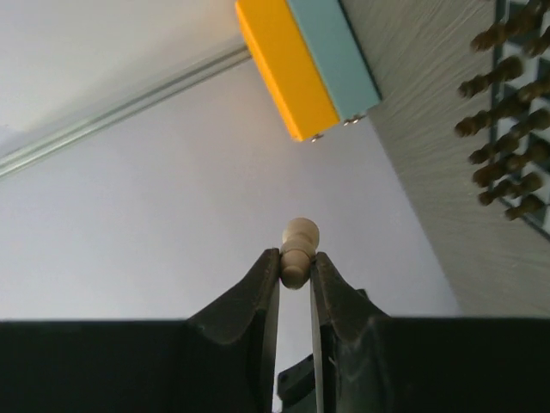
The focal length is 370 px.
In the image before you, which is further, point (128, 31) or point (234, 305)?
point (128, 31)

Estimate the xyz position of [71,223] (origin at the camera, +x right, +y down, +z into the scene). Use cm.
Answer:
(-41.6, 3.5, 79.0)

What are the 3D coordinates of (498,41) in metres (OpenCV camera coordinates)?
(0.149, -0.110, 0.237)

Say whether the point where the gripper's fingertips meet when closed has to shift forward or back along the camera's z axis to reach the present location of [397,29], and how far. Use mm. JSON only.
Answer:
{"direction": "forward", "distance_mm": 292}

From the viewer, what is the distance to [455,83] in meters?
0.38

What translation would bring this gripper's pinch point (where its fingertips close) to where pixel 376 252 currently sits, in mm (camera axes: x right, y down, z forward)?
(212, 79, 636)

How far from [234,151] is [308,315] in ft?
1.25

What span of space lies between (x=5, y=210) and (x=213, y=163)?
433mm

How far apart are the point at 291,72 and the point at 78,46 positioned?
0.31 metres

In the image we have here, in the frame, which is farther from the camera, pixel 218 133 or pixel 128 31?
pixel 218 133

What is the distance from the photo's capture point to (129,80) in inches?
27.78

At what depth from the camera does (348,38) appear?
570mm

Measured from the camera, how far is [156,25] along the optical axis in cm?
58.5

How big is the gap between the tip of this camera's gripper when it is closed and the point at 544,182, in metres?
0.26

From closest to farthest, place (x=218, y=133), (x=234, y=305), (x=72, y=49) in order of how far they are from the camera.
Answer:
1. (x=234, y=305)
2. (x=72, y=49)
3. (x=218, y=133)

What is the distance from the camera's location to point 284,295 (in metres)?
0.80

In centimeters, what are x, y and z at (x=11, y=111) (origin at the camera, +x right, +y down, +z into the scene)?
(-43.3, -15.6, 64.1)

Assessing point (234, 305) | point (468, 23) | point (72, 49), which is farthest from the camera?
point (72, 49)

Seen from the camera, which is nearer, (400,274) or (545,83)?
(545,83)

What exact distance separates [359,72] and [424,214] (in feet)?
0.89

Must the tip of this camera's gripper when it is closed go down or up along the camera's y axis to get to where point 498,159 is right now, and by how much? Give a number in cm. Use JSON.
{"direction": "up", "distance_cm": 6.3}

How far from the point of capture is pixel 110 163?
784 millimetres

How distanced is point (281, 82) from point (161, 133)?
0.32 metres

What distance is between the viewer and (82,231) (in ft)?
2.60

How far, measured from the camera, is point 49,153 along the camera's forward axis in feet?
2.53

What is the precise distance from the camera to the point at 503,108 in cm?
27.6

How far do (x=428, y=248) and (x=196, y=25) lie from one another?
623 mm
